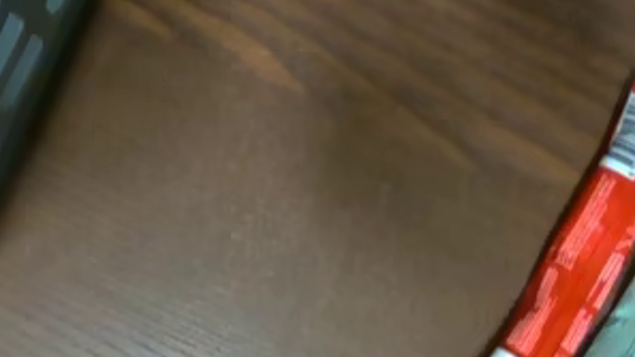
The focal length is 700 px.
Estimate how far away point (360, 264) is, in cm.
28.1
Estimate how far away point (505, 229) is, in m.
0.280
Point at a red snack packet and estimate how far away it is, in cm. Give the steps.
Position in the image: (571, 285)
Edge pixels: (547, 252), (615, 289)
Span in pixels = √((615 - 547)² + (289 - 252)²) = 77 px
Physical span ≈ 2.9 cm
Depth = focal length · physical span / span in pixels = 700 · 2.9 / 77 = 26.4 cm
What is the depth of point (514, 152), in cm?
28.2
